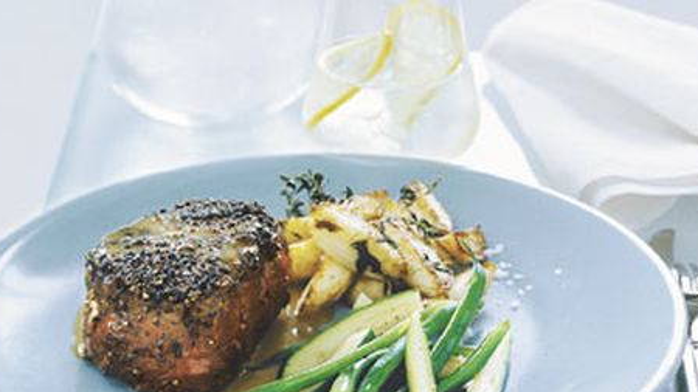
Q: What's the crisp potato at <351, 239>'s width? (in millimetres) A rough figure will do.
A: approx. 19 mm
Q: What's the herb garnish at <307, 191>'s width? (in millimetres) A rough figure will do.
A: approx. 17 mm
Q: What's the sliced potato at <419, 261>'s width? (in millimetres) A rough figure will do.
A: approx. 15 mm
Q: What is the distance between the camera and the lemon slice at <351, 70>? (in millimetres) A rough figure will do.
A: approx. 911 mm
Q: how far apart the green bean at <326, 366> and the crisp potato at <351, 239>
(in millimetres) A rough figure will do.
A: approx. 90 mm
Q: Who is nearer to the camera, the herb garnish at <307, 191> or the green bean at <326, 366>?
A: the green bean
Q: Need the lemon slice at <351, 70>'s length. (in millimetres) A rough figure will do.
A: approx. 55 mm
